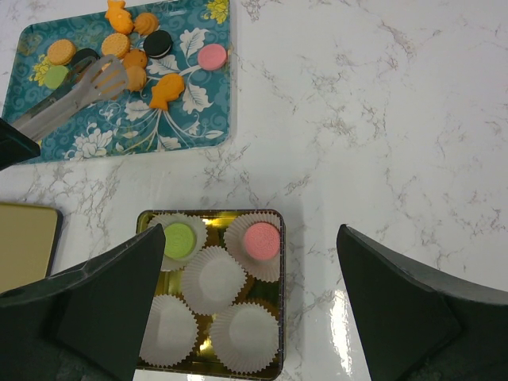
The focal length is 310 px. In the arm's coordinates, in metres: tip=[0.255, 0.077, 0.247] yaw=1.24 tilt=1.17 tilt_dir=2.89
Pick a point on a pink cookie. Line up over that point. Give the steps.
Pink cookie: at (261, 242)
Where the gripper would land: (284, 263)
Error right in the picture ≈ -0.028 m
Error up in the picture ≈ 0.027 m
Picture right, in the arm's axes = (cos(yaw), sin(yaw)) = (cos(1.24), sin(1.24)) = (0.325, 0.946)
Picture up, in the arm's axes = (-sin(yaw), cos(yaw)) = (-0.946, 0.325)
Move = error right * picture right + error up * picture up = -0.028 * (0.325, 0.946) + 0.027 * (-0.946, 0.325) = (-0.035, -0.018) m
New position = tip + move = (0.255, 0.077) + (-0.035, -0.018) = (0.220, 0.059) m
Distance to move = sqrt((-0.035)^2 + (-0.018)^2) = 0.039 m
Lined up before the move (within 0.02 m)? 0.039 >= 0.02, so no
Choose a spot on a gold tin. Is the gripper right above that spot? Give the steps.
Gold tin: at (282, 317)
Where the gripper would land: (284, 263)
Error right in the picture ≈ -0.004 m
Error up in the picture ≈ -0.053 m
Picture right, in the arm's axes = (cos(yaw), sin(yaw)) = (cos(1.24), sin(1.24)) = (0.325, 0.946)
Picture up, in the arm's axes = (-sin(yaw), cos(yaw)) = (-0.946, 0.325)
Move = error right * picture right + error up * picture up = -0.004 * (0.325, 0.946) + (-0.053) * (-0.946, 0.325) = (0.049, -0.021) m
New position = tip + move = (0.255, 0.077) + (0.049, -0.021) = (0.304, 0.056) m
Distance to move = sqrt(0.049^2 + (-0.021)^2) = 0.053 m
Lined up (within 0.02 m)? 0.053 >= 0.02, so no
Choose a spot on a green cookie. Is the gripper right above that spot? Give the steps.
Green cookie: at (179, 240)
Where the gripper would land: (284, 263)
Error right in the picture ≈ -0.131 m
Error up in the picture ≈ 0.032 m
Picture right, in the arm's axes = (cos(yaw), sin(yaw)) = (cos(1.24), sin(1.24)) = (0.325, 0.946)
Picture up, in the arm's axes = (-sin(yaw), cos(yaw)) = (-0.946, 0.325)
Move = error right * picture right + error up * picture up = -0.131 * (0.325, 0.946) + 0.032 * (-0.946, 0.325) = (-0.073, -0.114) m
New position = tip + move = (0.255, 0.077) + (-0.073, -0.114) = (0.182, -0.037) m
Distance to move = sqrt((-0.073)^2 + (-0.114)^2) = 0.135 m
Lined up (within 0.02 m)? 0.135 >= 0.02, so no
